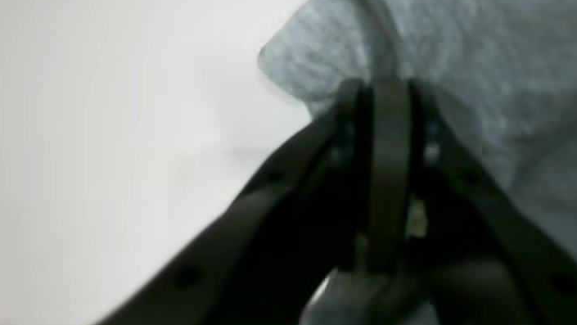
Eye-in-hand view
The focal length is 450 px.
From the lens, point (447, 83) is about 11 centimetres away.
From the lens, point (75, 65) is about 15 centimetres away.
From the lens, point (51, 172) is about 16 centimetres away.
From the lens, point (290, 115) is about 13 centimetres away.
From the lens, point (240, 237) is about 7 centimetres away.
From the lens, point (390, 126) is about 9 centimetres away.
